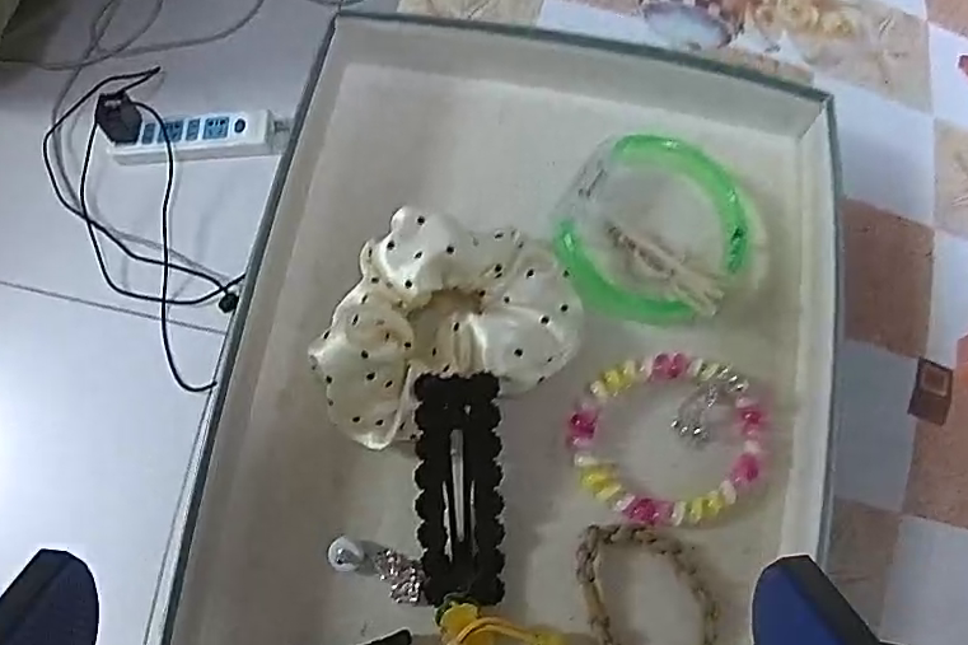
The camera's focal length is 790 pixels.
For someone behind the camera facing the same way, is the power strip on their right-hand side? no
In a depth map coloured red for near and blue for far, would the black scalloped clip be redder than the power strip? yes
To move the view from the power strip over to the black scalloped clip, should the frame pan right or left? right
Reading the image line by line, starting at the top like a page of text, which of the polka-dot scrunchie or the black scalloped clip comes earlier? the polka-dot scrunchie
